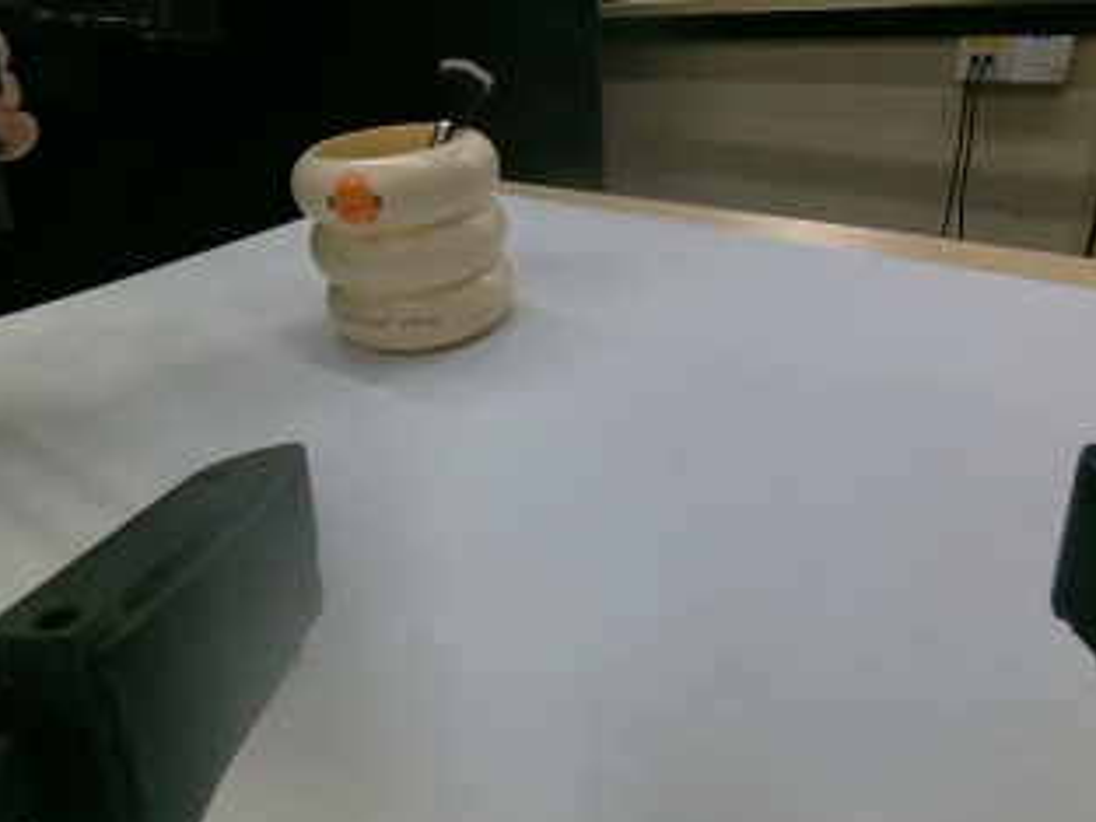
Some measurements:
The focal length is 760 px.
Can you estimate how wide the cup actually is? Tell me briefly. Probably around 3.7in.
